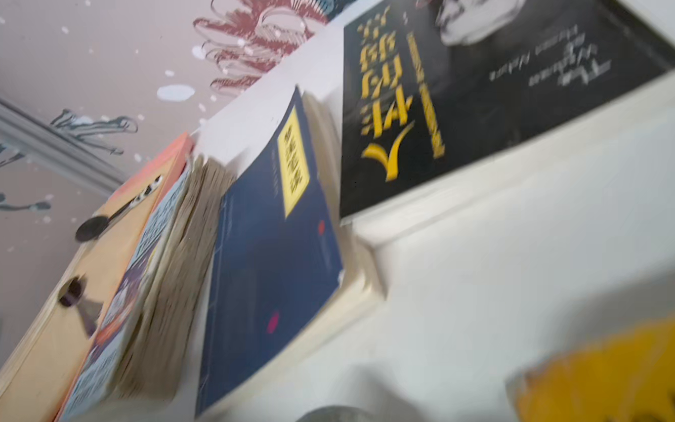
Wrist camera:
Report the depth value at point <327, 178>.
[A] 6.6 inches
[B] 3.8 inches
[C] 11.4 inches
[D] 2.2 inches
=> A
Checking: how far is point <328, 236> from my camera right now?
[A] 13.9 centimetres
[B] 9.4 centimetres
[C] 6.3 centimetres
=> A
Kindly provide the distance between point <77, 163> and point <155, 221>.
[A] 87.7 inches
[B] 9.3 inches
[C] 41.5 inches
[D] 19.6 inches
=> D
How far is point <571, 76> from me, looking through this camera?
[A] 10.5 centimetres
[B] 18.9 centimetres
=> A
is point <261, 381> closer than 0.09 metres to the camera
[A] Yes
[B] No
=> B
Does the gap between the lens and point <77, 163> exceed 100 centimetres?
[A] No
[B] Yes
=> A
